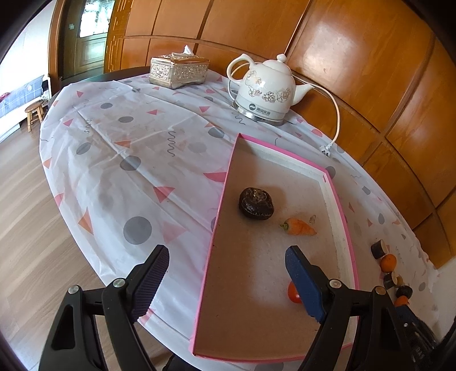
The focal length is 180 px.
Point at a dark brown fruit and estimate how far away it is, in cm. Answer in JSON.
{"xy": [255, 201], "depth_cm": 19.4}
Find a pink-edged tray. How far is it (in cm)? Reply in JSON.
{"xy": [247, 320], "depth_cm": 13.1}
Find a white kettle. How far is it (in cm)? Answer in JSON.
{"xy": [268, 89], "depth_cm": 34.7}
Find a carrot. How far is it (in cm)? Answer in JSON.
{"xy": [293, 226], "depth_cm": 19.3}
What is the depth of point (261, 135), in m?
0.34
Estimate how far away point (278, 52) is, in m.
0.39
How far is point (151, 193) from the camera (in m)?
0.19
